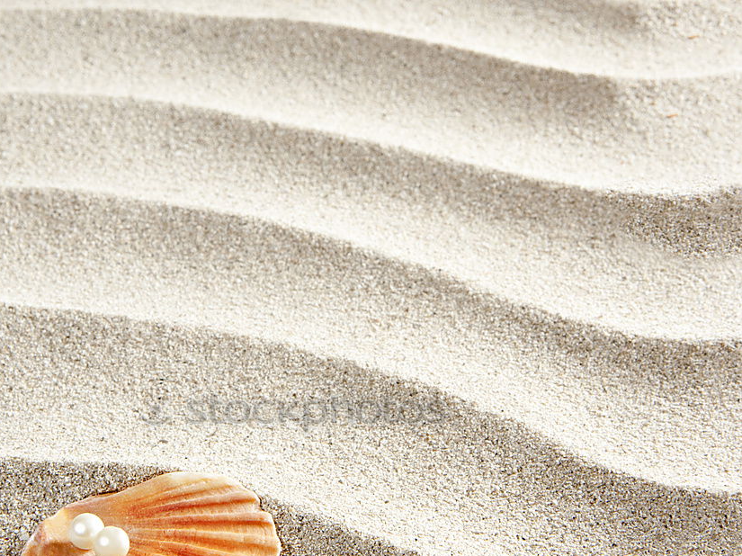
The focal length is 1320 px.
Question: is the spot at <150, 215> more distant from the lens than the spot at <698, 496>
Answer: yes

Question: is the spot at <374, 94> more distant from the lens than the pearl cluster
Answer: yes

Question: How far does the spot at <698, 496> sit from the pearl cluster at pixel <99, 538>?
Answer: 0.144 meters

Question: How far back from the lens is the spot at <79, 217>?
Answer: 0.383 meters

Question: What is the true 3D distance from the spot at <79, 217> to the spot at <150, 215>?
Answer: 0.021 meters

